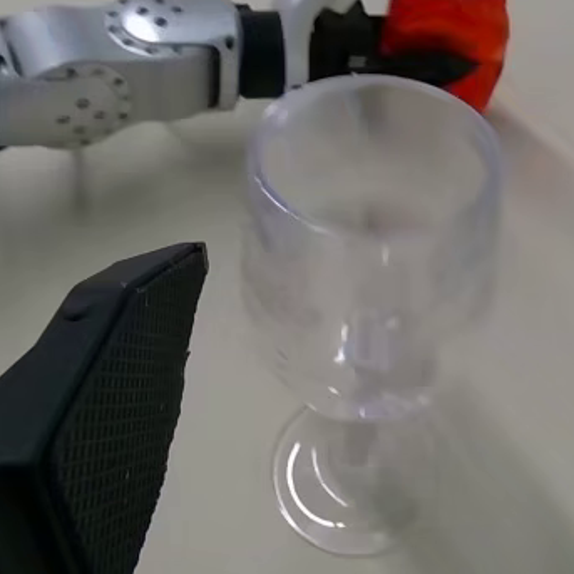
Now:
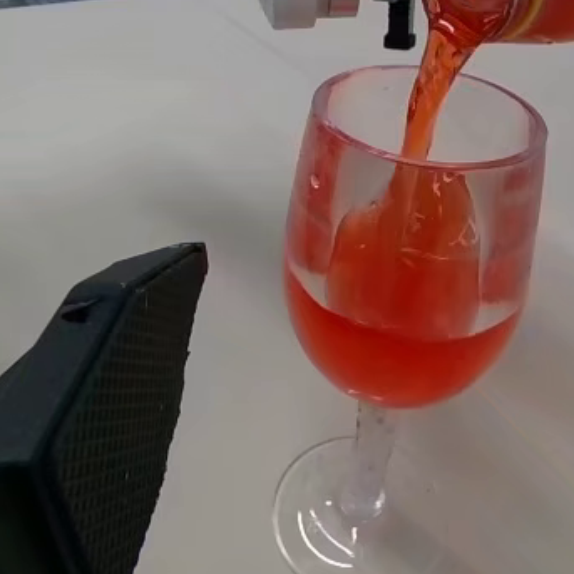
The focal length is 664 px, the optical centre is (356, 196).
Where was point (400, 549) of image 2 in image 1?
[384, 512]
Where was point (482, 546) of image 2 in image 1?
[465, 523]
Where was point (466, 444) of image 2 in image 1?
[475, 418]
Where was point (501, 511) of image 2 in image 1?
[493, 491]
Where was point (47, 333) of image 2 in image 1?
on the gripper
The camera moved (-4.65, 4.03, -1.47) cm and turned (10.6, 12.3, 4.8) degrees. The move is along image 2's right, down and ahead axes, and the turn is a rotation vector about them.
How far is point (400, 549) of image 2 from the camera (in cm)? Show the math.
Match in image 1: (384, 512)
Lens distortion: small
Corrected for the turn = (384, 512) rotated by (-10.6, -12.3, -4.8) degrees = (271, 686)
Parallax in y = 686 − 549 = 137 px
Pixels from centre = 686 − 196 = 490 px
Depth = (focal length × move down − pixels from centre × move ahead) / parallax = (664 × 4.03 − 490 × (-1.47)) / 137 = (2675.92 − (-720.3)) / 137 = 3396.22 / 137 = 24.8 cm
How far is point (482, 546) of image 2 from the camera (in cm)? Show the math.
Match in image 1: (465, 523)
Lens distortion: small
Corrected for the turn = (465, 523) rotated by (-10.6, -12.3, -4.8) degrees = (361, 680)
Parallax in y = 680 − 546 = 134 px
Pixels from centre = 680 − 196 = 484 px
Depth = (focal length × move down − pixels from centre × move ahead) / parallax = (664 × 4.03 − 484 × (-1.47)) / 134 = (2675.92 − (-711.48)) / 134 = 3387.4 / 134 = 25.3 cm
